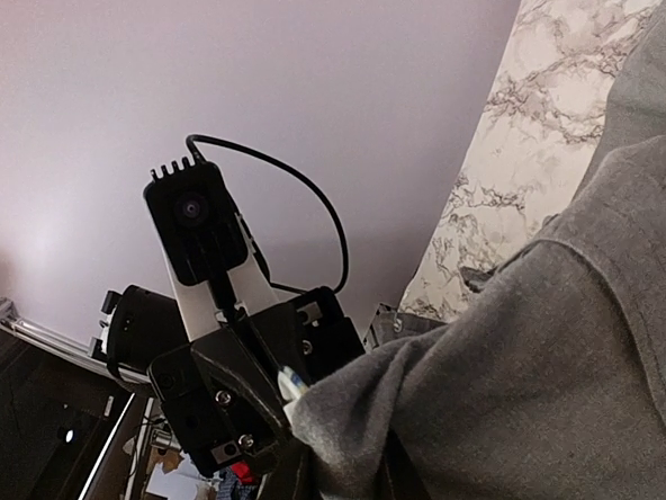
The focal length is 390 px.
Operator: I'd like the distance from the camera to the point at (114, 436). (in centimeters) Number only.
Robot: 380.2
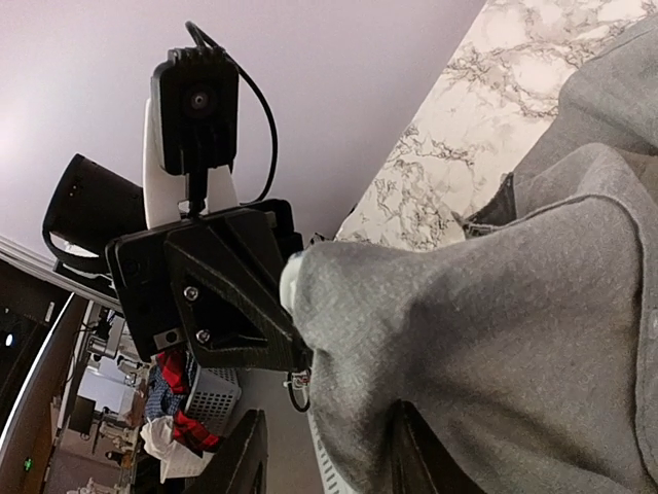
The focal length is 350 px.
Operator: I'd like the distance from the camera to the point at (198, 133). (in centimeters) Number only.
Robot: 14.2
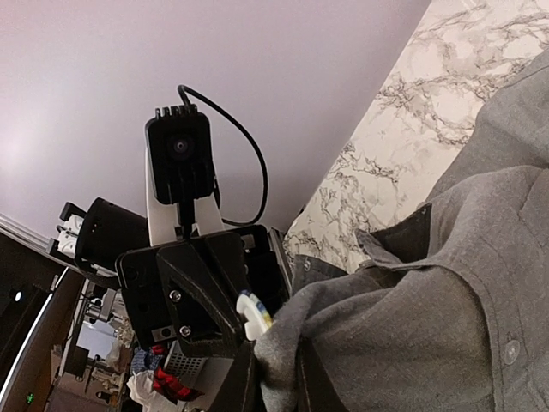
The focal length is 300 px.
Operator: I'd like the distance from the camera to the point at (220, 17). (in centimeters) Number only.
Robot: 46.6
